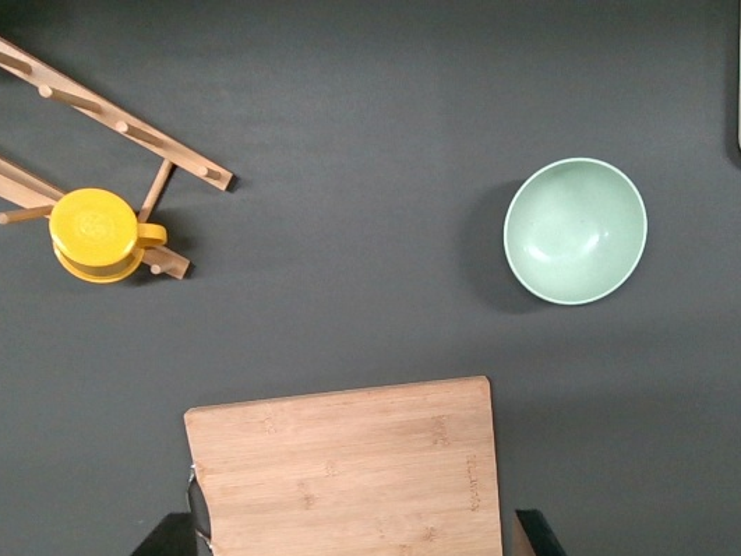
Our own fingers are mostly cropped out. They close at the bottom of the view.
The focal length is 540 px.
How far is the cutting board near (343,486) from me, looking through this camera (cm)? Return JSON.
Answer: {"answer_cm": 59.9}
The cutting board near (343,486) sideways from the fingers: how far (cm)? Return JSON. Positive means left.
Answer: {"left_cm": 4.2}
